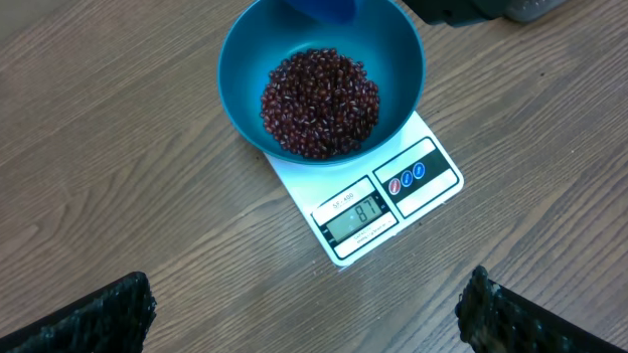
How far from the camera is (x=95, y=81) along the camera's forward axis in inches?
15.54

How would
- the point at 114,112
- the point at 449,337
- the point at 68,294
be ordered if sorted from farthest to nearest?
the point at 114,112, the point at 68,294, the point at 449,337

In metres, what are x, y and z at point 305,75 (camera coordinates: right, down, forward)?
(-0.008, -0.098, 0.317)

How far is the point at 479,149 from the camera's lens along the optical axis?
340 mm

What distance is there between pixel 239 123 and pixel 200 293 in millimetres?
179

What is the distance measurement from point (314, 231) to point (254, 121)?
0.119m

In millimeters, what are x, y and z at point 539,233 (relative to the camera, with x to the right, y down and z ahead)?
(220, 56, 316)

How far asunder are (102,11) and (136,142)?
197mm

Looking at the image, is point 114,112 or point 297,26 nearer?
point 297,26

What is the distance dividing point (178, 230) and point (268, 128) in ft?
0.479

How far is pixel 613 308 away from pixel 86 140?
0.567 metres

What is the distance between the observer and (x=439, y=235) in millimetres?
322

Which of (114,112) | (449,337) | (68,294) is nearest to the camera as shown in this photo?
(449,337)

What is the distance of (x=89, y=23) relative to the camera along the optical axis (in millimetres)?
416

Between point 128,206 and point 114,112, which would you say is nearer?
point 128,206

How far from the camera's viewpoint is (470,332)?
0.095m

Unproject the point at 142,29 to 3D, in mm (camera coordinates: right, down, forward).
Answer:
(-217, -186, 408)

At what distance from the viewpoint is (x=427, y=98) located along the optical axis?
35.8cm

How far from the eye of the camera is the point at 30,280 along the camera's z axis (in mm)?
341

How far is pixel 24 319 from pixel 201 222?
204 millimetres

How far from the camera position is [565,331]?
2.50 inches

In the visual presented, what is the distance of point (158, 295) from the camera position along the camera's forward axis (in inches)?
12.90

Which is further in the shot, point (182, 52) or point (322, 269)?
point (182, 52)
